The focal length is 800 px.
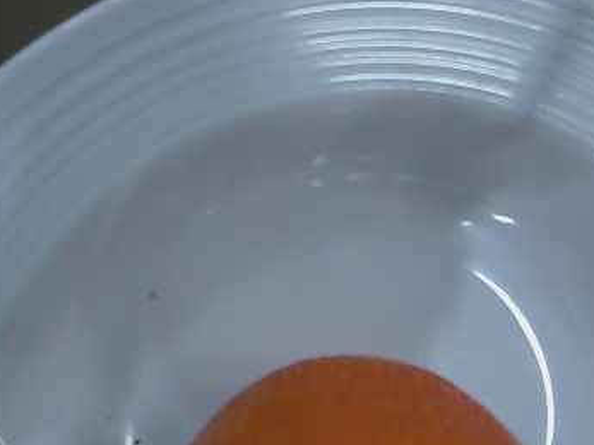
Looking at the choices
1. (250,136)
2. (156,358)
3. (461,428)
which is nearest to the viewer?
(461,428)

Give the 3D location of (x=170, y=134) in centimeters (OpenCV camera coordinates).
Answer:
(-2.3, -1.6, 14.3)

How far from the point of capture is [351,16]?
0.140 meters

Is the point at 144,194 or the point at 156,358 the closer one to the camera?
the point at 144,194

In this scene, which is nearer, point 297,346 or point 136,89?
point 136,89

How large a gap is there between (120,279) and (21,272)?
21 millimetres

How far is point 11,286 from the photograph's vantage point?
0.147 meters

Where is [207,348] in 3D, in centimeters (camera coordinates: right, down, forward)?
(-1.9, 2.7, 17.4)

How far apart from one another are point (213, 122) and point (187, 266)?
0.036m

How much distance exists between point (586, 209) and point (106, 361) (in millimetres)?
103

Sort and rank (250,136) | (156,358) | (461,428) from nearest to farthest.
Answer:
(461,428) < (250,136) < (156,358)

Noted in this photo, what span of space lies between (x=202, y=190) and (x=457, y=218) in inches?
2.16

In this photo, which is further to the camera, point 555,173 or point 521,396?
point 521,396

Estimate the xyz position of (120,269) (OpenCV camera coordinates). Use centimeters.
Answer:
(-3.5, 0.9, 16.0)

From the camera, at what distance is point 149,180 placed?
148mm

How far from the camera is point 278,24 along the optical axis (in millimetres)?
137

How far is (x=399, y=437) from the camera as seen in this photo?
0.120 metres

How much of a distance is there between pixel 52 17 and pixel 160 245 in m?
0.053

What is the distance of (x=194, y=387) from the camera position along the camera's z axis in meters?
0.175

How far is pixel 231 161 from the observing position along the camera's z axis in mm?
153

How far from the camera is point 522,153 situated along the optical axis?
15.6 cm

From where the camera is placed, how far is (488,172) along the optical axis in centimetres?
16.1

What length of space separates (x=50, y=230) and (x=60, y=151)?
0.016 meters
